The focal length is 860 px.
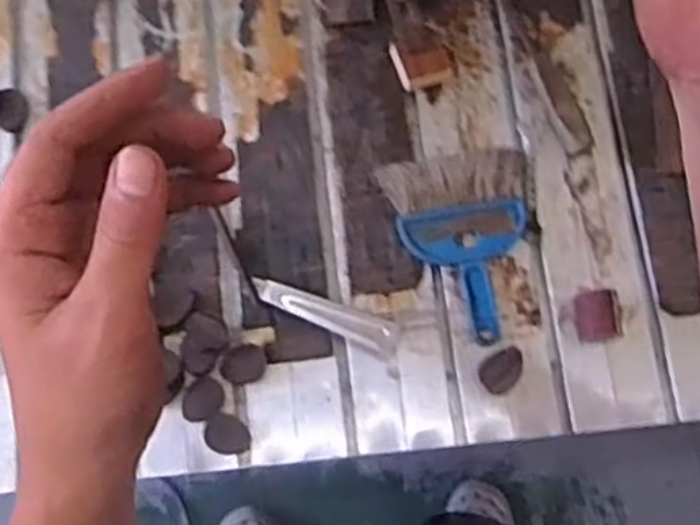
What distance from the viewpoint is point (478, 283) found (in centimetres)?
83.1

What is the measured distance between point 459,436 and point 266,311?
215 millimetres

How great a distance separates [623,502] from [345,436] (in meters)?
0.891

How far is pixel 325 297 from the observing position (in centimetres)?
82.9

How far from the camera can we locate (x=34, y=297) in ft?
0.902

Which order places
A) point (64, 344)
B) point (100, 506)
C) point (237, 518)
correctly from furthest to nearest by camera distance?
point (237, 518)
point (100, 506)
point (64, 344)

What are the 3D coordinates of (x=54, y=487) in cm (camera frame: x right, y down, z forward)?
(-10.2, 7.8, 29.4)

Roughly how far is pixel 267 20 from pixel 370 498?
0.901 meters

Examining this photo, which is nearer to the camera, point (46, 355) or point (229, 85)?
point (46, 355)

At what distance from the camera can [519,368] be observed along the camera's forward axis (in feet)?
2.656

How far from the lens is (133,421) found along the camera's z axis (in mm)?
297

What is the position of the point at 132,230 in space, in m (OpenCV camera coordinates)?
(-0.069, -0.010, 0.269)

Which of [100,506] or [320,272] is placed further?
[320,272]

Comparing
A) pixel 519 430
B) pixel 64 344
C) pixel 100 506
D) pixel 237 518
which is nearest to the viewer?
pixel 64 344

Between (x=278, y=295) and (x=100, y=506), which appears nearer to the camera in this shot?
(x=100, y=506)

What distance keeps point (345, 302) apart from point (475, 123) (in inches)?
9.01

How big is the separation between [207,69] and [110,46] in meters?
0.106

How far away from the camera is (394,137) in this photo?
0.869 metres

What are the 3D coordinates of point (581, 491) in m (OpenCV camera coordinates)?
(0.406, 0.403, 1.521)

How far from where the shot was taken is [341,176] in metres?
0.857

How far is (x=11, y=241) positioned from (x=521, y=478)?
4.544 feet

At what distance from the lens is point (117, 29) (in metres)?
0.892

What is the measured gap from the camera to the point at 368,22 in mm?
891
